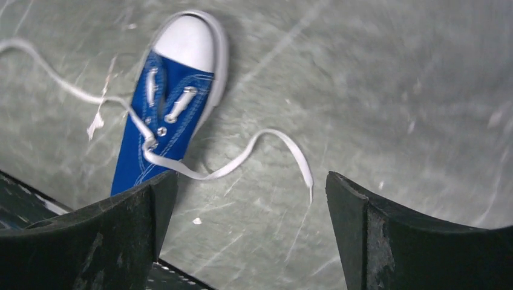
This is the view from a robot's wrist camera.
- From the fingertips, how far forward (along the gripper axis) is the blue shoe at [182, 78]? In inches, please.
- 5.1 inches.
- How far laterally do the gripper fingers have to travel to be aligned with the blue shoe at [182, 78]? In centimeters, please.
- Left 7.2 centimeters.
